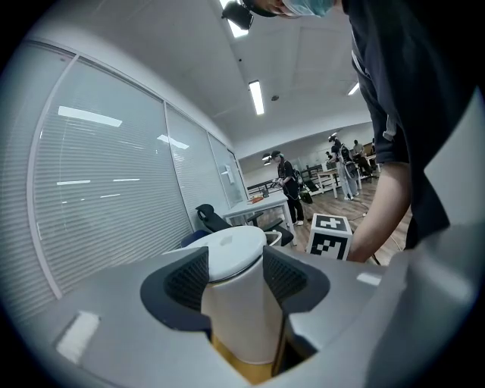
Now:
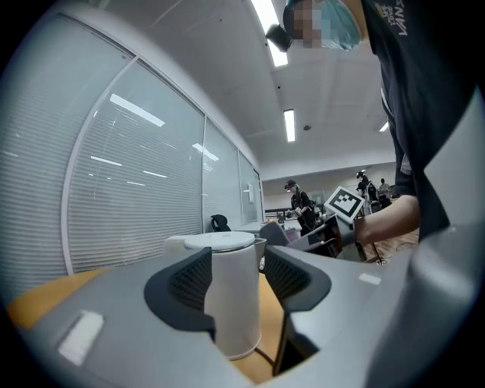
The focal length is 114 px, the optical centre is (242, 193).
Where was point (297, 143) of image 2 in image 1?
[267, 115]
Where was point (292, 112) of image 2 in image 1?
[257, 83]
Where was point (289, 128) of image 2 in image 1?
[256, 101]
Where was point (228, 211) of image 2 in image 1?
[211, 198]
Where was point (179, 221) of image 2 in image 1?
[164, 223]
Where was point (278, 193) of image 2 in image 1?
[257, 168]
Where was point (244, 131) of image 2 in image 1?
[210, 111]
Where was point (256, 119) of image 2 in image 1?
[220, 96]
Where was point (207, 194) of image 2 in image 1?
[185, 186]
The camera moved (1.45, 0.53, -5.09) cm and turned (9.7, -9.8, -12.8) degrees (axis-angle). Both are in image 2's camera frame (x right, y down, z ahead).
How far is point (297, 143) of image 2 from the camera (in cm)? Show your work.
Match in image 1: (267, 115)
Lens distortion: too large to triangulate
Depth ≈ 399.1 cm
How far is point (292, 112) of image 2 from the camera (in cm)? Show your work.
Match in image 1: (257, 83)
Lens distortion: too large to triangulate
Depth ≈ 191.5 cm
